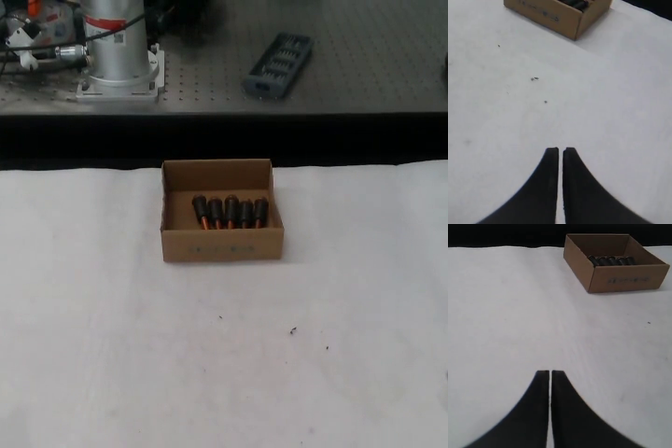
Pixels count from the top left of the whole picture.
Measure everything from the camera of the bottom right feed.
How far into the scene is the box at pixel (627, 280), counting from the camera? [millimetres] A rough figure will do. Leave out the unit.
408
Depth check: which is nearer the camera, the surface at (487, 344) or the surface at (486, 255)?
surface at (487, 344)
dist the surface at (575, 300) to the box at pixel (627, 280)? [millimetres] A rough figure will do. Leave out the unit.
99
